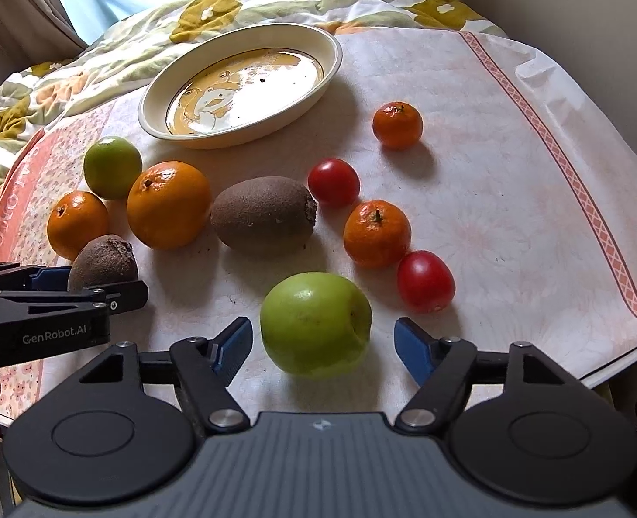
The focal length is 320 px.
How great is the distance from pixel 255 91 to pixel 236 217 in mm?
164

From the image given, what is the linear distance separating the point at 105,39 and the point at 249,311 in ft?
4.774

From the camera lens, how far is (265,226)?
0.177 m

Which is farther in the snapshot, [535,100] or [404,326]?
[535,100]

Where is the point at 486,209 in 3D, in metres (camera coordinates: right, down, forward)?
(0.113, -0.032, 0.196)

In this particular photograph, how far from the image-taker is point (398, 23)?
0.598 m

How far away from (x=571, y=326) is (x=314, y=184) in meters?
0.188

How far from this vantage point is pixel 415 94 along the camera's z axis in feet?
0.839

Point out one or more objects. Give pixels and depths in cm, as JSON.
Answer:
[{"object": "green apple", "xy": [315, 329], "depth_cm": 11.7}]

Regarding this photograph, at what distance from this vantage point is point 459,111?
0.240 meters

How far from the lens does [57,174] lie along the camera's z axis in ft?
0.944

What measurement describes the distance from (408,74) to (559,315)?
25.0 cm

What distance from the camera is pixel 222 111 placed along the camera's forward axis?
26.7 centimetres

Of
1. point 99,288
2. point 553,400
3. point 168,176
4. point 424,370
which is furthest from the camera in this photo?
point 168,176

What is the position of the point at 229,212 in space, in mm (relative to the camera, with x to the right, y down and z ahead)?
(-51, -26, 182)

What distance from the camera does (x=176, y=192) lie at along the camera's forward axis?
0.598 ft

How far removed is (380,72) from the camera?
275 millimetres

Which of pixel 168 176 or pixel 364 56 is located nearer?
pixel 168 176
